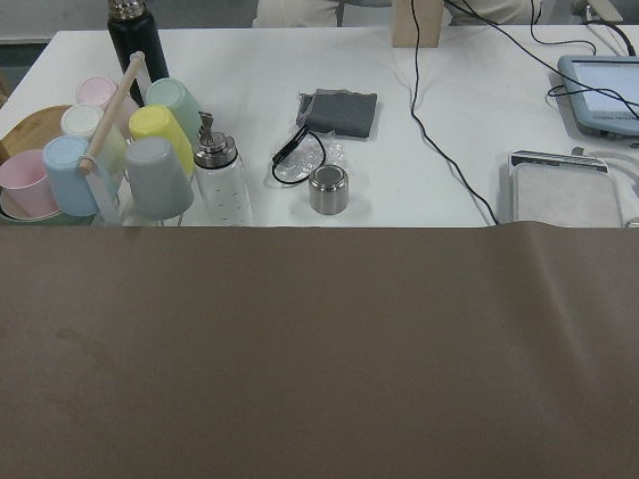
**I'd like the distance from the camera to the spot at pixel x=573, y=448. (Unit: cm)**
About 44.0 centimeters.

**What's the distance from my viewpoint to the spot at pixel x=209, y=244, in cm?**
About 60.1 centimeters.

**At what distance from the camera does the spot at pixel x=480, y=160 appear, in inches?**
Looks like 33.3 inches.

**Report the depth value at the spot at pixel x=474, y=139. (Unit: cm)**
I'd say 88.0 centimeters.

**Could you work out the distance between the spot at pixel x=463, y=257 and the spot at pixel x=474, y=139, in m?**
0.368 meters

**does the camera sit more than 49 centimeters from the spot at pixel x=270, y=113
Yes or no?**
yes

